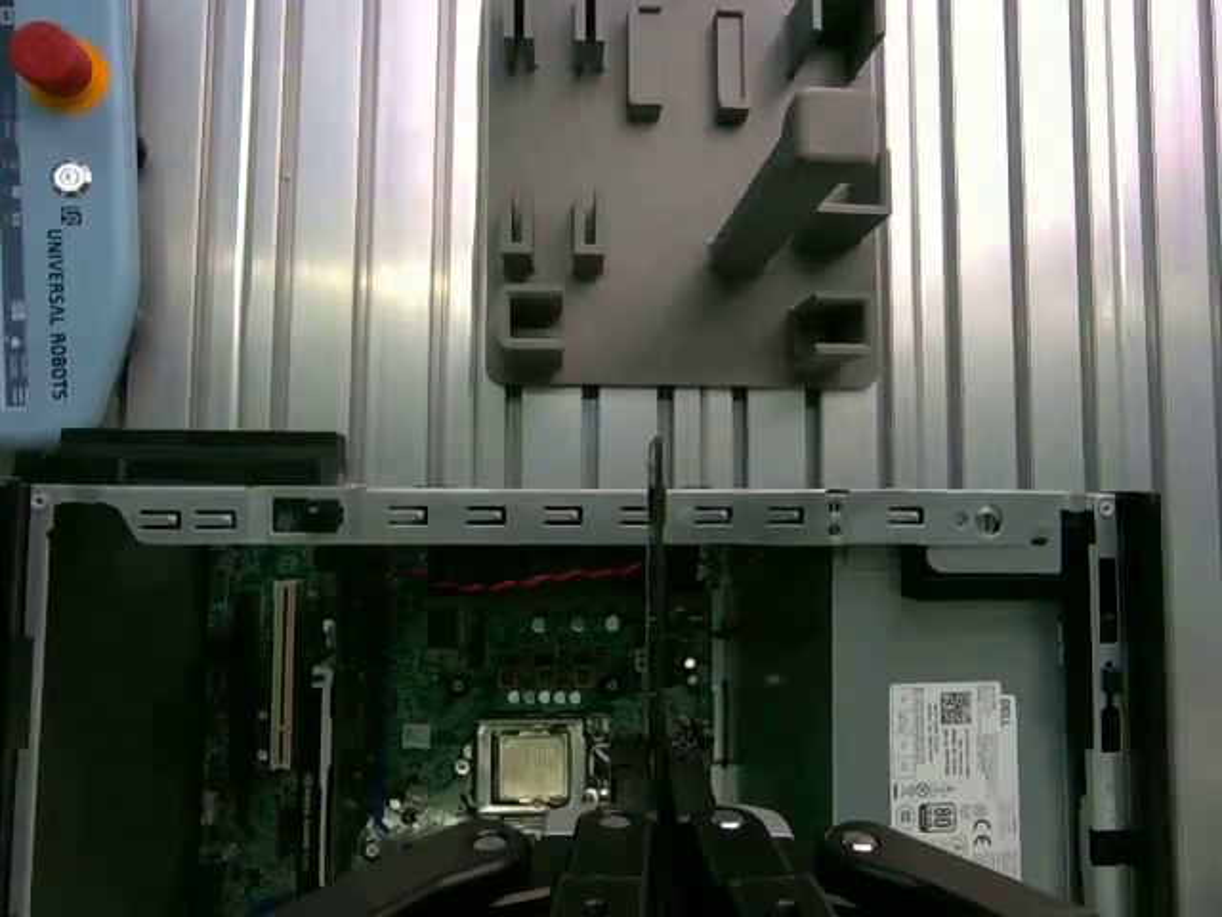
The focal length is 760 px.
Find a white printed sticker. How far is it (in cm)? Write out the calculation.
Position in the image: (957, 726)
Edge pixels: (890, 780), (1016, 780)
Size in pixels = 1016 - 890 = 126 px
True size ≈ 4.2 cm
Distance = focal length * true size / size in pixels = 760 * 4.2 / 126 = 25.3 cm
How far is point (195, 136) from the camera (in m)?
0.38
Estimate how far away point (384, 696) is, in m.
0.36
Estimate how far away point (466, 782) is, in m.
0.36
